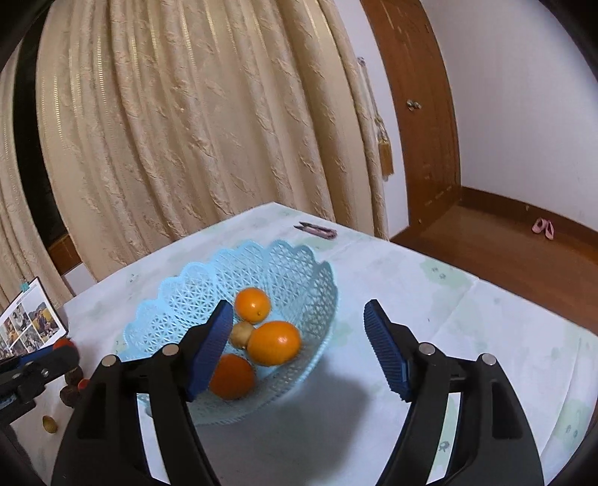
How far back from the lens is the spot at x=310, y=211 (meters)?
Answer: 0.894 m from the camera.
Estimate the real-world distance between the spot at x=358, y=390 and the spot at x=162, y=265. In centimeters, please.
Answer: About 43.9 cm, straight-line.
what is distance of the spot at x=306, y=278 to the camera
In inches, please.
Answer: I'd estimate 8.8 in.
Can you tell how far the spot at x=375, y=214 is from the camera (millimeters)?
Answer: About 975 mm.
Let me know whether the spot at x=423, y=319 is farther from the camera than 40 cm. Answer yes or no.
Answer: no
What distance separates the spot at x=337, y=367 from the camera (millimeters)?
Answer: Close to 161 mm.
